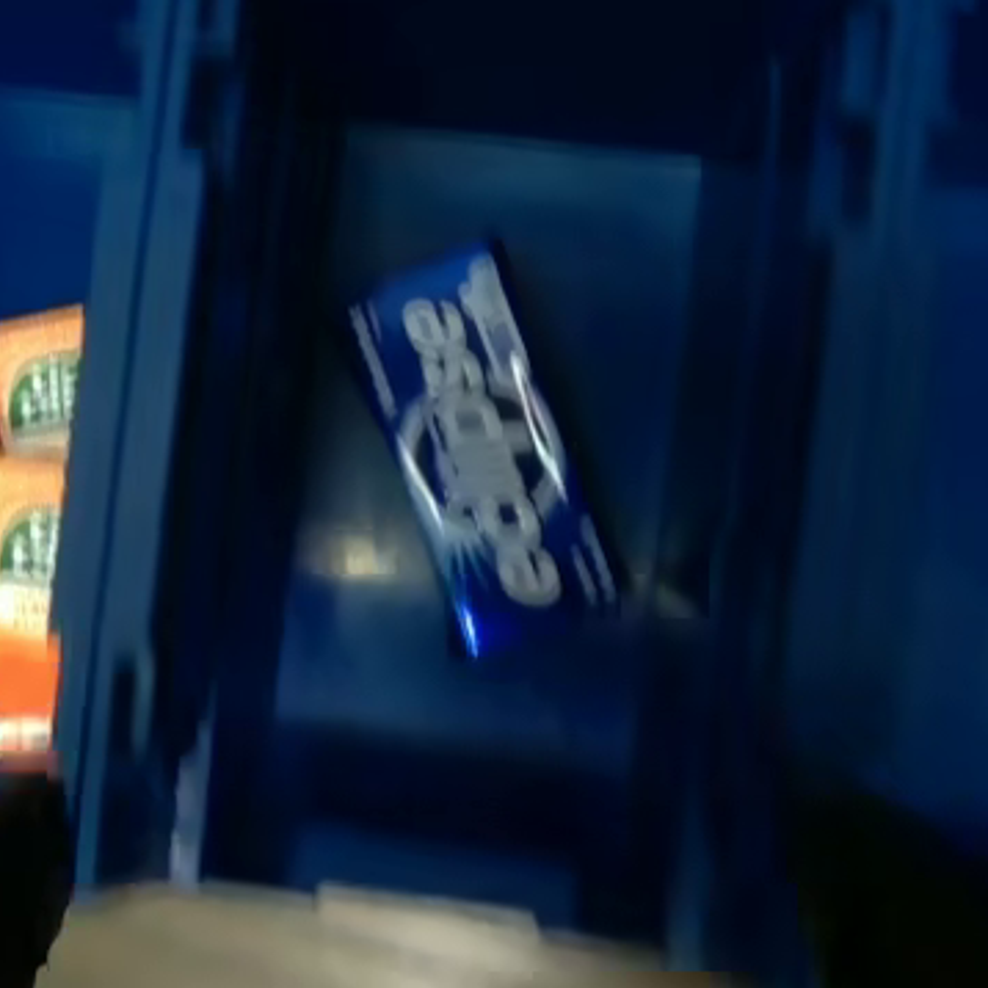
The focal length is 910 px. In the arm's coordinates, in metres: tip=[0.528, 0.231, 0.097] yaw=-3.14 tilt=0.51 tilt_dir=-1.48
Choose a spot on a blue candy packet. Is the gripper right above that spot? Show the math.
Blue candy packet: at (487, 456)
Where the gripper would land: (464, 653)
Error right in the image ~ 0.003 m
Error up in the image ~ 0.041 m
Image right, in the arm's axes = (cos(yaw), sin(yaw)) = (cos(-3.14), sin(-3.14)) = (-1.000, -0.002)
Image up, in the arm's axes = (-sin(yaw), cos(yaw)) = (0.002, -1.000)
Move = error right * image right + error up * image up = 0.003 * (-1.000, -0.002) + 0.041 * (0.002, -1.000) = (-0.003, -0.041) m
Target = tip + move = (0.528, 0.231) + (-0.003, -0.041) = (0.525, 0.190) m
Distance to move = sqrt((-0.003)**2 + (-0.041)**2) = 0.041 m
Lined up (within 0.02 m)? 0.041 >= 0.02, so no
